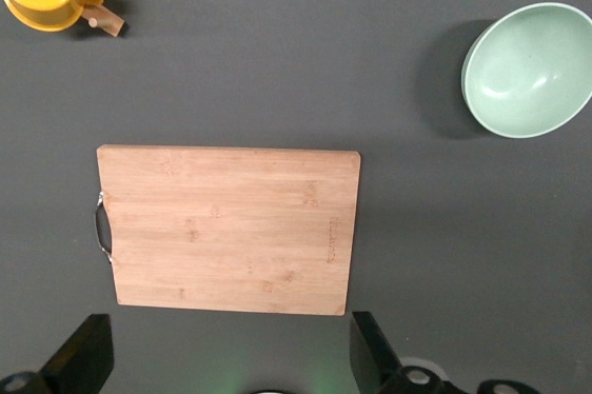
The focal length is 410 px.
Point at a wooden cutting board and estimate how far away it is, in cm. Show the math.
Location: (244, 230)
Edges: (109, 226), (352, 233)
Size in pixels = sqrt((352 - 109)**2 + (233 - 226)**2) = 243 px
Actual size ~ 32.3 cm
Distance from the camera = focal length * actual size / size in pixels = 410 * 32.3 / 243 = 54.5 cm
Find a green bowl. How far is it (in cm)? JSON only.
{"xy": [527, 66], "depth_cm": 45.2}
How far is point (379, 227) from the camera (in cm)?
54.0
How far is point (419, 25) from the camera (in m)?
0.454
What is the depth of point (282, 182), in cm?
51.3
